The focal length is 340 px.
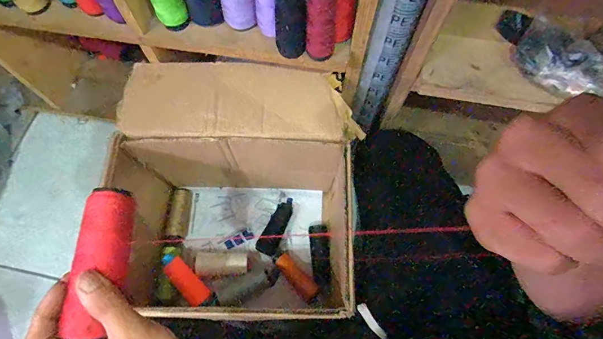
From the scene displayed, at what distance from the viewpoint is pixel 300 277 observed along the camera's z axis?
0.69m

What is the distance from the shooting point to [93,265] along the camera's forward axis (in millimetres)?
251

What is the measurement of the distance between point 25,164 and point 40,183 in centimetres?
5.4

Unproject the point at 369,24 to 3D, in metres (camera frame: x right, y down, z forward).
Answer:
(0.095, -0.202, 0.481)

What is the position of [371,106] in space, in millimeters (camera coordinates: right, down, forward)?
(126, -113, 621)

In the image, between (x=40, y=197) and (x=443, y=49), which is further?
(x=40, y=197)

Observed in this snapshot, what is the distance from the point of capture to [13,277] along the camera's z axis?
769 mm

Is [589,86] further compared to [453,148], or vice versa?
[453,148]

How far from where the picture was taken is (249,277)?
0.71m

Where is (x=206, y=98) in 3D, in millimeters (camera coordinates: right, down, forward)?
(-155, -116, 562)

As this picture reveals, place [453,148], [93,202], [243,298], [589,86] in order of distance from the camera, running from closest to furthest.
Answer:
[93,202] < [589,86] < [453,148] < [243,298]

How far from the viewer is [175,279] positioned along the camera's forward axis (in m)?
0.66

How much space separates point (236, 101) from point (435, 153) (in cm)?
35.7

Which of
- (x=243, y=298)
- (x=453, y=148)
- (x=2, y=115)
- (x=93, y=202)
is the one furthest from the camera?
(x=2, y=115)

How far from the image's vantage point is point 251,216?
776 millimetres

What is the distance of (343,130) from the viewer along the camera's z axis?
21.71 inches

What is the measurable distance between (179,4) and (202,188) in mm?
410

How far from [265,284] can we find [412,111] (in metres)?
0.44

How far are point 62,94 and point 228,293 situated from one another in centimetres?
61.5

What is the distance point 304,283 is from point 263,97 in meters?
0.38

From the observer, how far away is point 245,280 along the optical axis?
0.70 meters

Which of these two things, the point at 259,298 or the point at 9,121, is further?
the point at 9,121

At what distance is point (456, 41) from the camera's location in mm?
515
